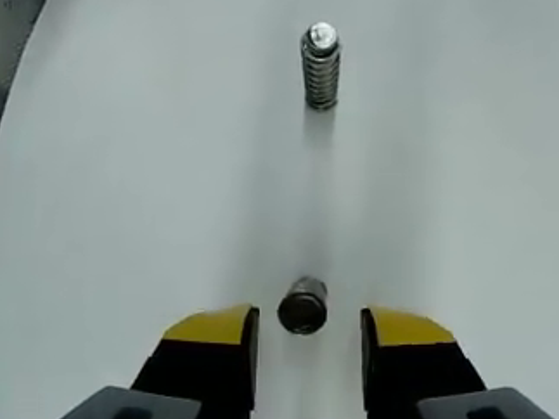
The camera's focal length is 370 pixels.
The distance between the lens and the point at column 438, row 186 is 17.0 cm.
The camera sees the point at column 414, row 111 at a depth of 17.5 cm.
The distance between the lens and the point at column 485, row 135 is 16.9 cm.
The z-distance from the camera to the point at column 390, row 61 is 17.9 cm.
